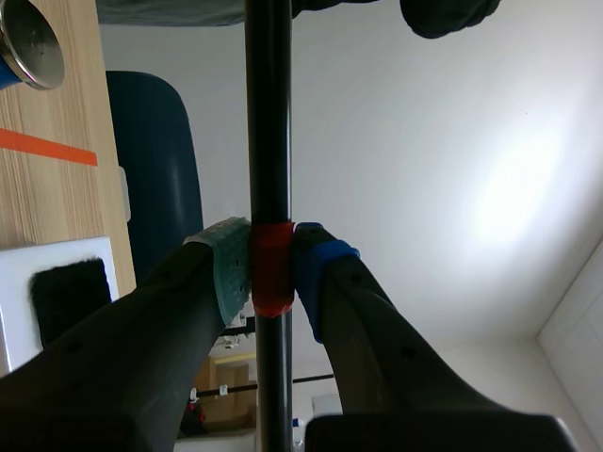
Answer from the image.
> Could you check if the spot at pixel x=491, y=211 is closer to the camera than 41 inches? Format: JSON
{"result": false}
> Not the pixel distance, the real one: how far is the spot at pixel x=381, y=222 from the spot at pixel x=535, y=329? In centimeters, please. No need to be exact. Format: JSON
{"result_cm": 151}
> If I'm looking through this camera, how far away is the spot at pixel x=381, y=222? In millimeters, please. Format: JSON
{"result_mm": 1599}
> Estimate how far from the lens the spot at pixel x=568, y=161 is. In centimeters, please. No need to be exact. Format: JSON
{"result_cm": 153}
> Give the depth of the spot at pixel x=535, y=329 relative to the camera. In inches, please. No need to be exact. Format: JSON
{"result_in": 92}
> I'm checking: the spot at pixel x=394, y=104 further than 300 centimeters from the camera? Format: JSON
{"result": false}
